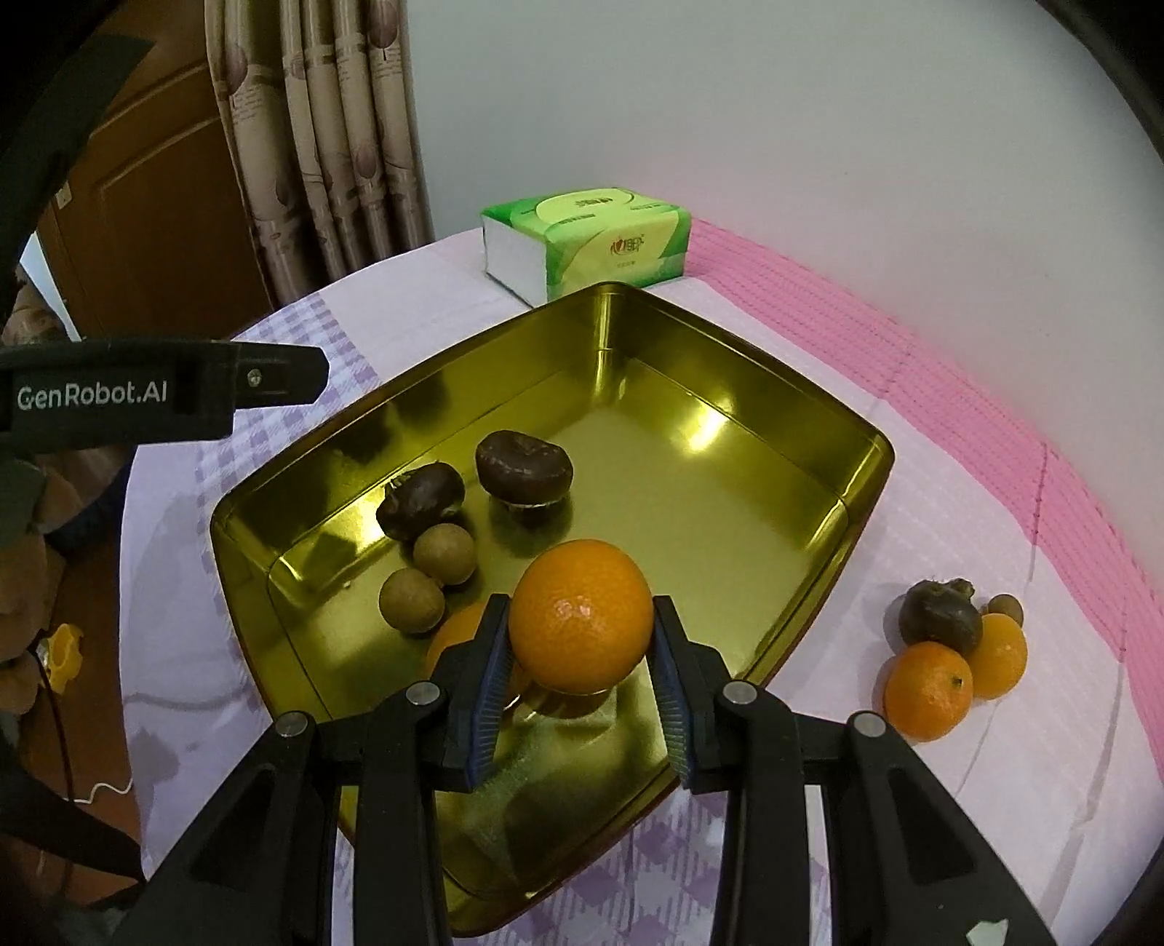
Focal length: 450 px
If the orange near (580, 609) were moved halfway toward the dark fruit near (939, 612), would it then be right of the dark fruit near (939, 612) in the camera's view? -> No.
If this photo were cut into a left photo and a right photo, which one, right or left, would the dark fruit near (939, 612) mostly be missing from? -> Left.
